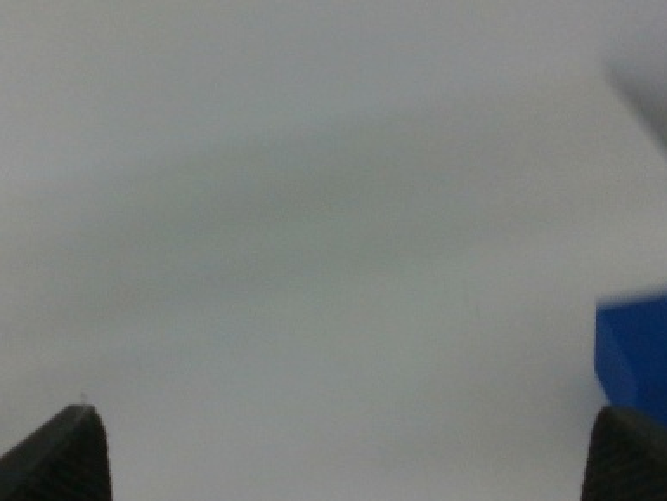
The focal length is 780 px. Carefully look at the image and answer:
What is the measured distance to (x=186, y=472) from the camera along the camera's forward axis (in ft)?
1.309

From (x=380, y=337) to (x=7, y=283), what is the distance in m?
0.272

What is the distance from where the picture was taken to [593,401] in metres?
0.389

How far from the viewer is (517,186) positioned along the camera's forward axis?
0.516 metres

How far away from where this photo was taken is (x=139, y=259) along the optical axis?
0.534 meters

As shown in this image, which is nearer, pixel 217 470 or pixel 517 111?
pixel 217 470

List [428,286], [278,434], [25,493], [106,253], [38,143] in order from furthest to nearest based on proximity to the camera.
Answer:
1. [38,143]
2. [106,253]
3. [428,286]
4. [278,434]
5. [25,493]

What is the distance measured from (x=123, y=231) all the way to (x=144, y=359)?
13.0 centimetres

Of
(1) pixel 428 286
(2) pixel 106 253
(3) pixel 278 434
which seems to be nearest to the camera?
(3) pixel 278 434

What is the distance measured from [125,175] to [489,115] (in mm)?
280

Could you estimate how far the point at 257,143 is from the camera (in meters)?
0.609

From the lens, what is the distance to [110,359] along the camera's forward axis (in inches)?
18.45

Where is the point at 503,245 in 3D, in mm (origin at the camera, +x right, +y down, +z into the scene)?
(102, -3, 476)

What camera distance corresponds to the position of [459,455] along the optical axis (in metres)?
0.380

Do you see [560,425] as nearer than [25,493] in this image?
No

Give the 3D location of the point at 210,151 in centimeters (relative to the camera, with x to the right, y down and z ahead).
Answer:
(-9.7, -7.8, 61.2)

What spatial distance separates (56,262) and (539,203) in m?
0.331

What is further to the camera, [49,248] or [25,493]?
[49,248]

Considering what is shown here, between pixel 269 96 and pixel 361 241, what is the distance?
196 mm

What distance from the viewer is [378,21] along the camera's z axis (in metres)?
0.604

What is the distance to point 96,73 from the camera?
0.619m

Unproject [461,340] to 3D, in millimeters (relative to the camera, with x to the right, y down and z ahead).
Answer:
(70, 49, 429)

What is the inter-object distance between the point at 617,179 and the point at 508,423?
19.6cm
